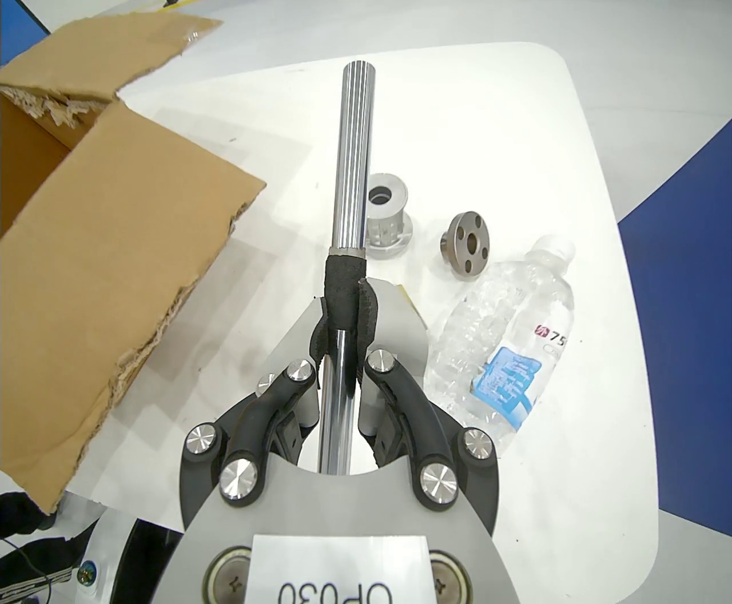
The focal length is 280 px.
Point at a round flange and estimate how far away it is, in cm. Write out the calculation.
Location: (466, 242)
Edges: (464, 212), (464, 276)
Apparent size = 276 - 212 = 64 px
True size ≈ 5.5 cm
Depth = focal length · true size / apparent size = 280 · 5.5 / 64 = 24.1 cm
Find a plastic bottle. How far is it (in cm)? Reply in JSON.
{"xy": [496, 353], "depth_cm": 18.6}
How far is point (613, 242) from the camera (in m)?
0.242
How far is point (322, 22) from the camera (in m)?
1.501
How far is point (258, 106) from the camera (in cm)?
38.6
